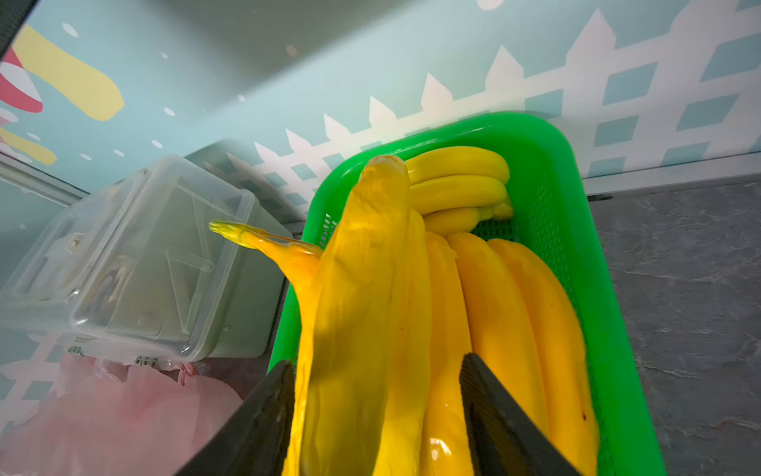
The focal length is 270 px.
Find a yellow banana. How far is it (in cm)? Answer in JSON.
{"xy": [498, 316], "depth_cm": 15.7}
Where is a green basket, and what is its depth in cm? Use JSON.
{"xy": [553, 225], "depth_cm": 21.7}
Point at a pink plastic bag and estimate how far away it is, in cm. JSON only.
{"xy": [130, 432], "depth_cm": 26.9}
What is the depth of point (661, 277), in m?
0.228
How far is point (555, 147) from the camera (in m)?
0.226
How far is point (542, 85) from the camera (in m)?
0.244
